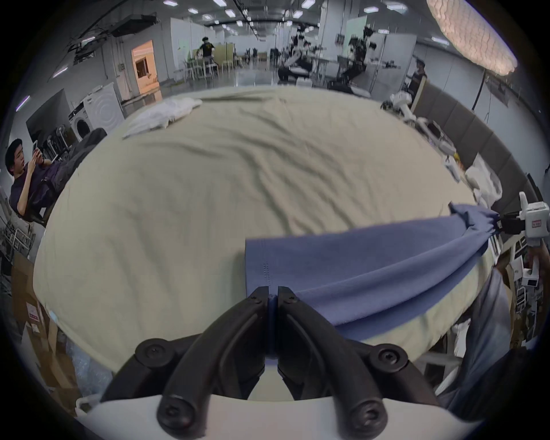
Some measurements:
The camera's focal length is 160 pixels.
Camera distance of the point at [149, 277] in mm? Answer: 157 mm.
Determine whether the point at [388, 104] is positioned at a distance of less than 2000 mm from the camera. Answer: Yes.
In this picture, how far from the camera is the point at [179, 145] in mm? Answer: 312 mm.
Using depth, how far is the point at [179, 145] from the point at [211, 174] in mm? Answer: 160 mm.
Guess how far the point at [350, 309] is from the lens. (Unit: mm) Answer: 112 mm.
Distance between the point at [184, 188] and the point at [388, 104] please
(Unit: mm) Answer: 1128 mm.
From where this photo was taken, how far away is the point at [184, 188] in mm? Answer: 238 mm.
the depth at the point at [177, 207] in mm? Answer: 217 mm.
